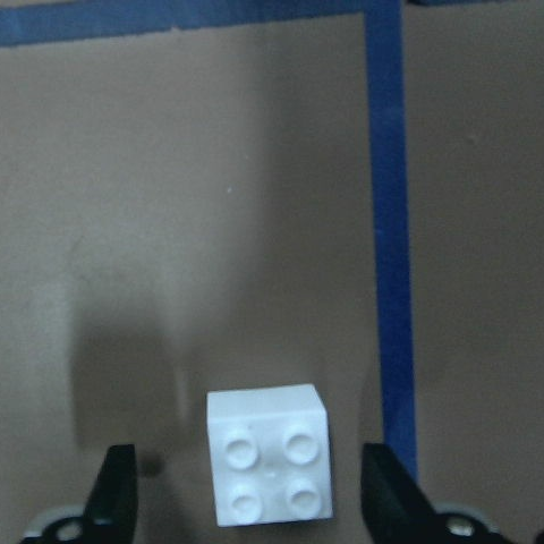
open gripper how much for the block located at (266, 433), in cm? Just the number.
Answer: 3.3
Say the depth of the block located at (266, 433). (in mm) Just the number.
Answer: 148
